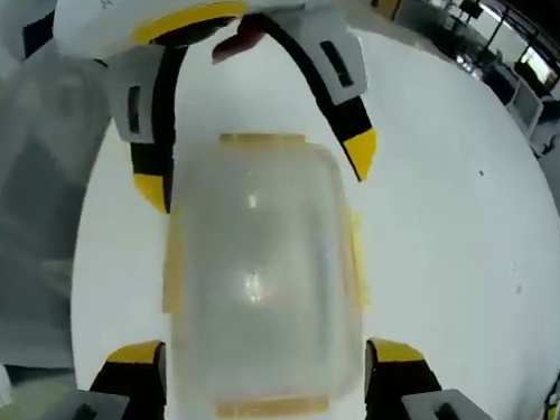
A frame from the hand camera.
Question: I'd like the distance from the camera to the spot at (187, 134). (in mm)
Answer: 251 mm.

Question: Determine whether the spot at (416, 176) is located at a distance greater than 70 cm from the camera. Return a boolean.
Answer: False

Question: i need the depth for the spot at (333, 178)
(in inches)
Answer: 9.6 in.

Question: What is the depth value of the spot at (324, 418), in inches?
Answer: 5.6 in.

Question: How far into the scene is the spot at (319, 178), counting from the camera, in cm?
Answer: 24.0 cm.

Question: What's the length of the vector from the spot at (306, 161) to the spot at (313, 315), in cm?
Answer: 15.2 cm.

